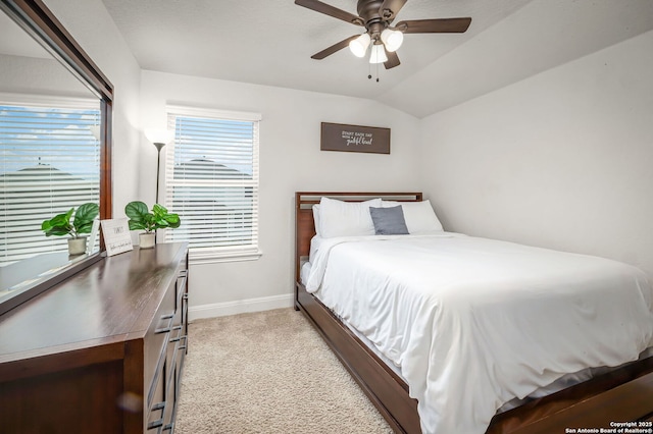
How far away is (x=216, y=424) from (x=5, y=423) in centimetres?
120

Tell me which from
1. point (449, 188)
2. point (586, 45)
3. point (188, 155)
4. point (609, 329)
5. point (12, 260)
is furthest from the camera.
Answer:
point (449, 188)

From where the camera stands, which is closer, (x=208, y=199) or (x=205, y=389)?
(x=205, y=389)

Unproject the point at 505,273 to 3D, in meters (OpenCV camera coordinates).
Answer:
(0.92, 0.29, 1.54)

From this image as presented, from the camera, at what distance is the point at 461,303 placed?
128 cm

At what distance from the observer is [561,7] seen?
1.85m

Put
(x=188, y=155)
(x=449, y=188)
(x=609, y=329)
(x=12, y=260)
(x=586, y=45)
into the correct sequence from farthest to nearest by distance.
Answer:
(x=449, y=188) → (x=188, y=155) → (x=586, y=45) → (x=609, y=329) → (x=12, y=260)

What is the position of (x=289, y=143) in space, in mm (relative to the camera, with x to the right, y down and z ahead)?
(-413, -821, 3312)

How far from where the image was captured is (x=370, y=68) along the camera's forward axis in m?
2.83

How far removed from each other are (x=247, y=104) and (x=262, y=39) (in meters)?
0.93

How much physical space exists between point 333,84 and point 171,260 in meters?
2.42

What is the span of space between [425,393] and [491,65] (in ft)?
8.68

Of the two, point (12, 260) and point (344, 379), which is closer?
point (12, 260)

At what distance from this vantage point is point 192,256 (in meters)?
2.98

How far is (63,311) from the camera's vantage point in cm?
88

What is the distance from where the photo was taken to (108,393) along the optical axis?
2.35ft

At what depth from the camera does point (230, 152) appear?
3135 mm

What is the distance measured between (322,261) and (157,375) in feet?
5.38

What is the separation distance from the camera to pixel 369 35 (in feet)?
5.93

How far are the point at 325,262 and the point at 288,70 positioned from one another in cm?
185

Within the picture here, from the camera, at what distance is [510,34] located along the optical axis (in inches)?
85.3

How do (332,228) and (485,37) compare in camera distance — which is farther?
(332,228)

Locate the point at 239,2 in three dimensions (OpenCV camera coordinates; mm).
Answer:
(-550, -1354, 1883)
